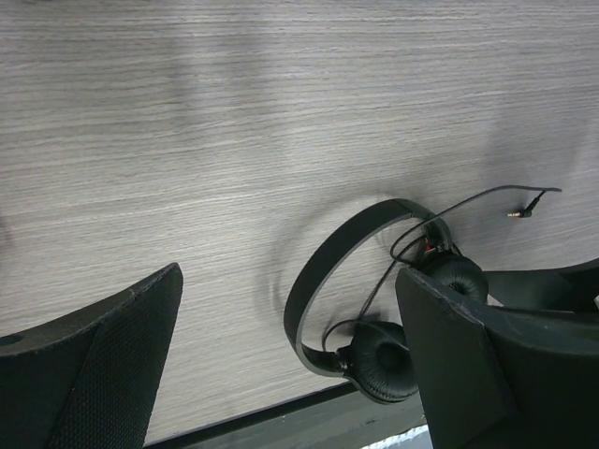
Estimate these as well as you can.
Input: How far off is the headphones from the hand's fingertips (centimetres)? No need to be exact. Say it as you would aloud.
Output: twenty centimetres
